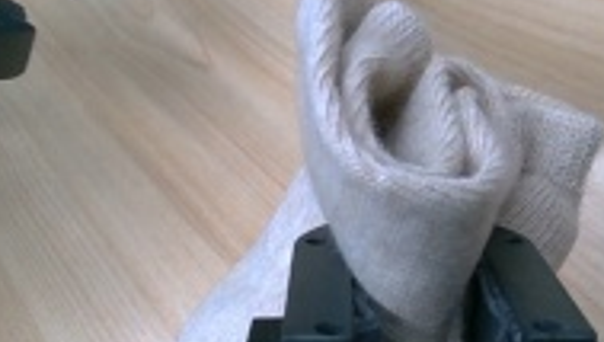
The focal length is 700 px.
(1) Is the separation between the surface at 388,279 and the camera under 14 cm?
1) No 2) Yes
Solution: 2
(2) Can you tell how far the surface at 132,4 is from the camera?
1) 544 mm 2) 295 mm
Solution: 2
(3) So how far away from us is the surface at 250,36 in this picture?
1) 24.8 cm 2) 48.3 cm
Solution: 1
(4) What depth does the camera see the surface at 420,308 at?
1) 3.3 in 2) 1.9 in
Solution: 1
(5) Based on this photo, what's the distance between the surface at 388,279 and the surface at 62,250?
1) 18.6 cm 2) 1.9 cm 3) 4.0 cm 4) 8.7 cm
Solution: 1
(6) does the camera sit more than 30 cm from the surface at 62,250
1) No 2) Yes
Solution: 1
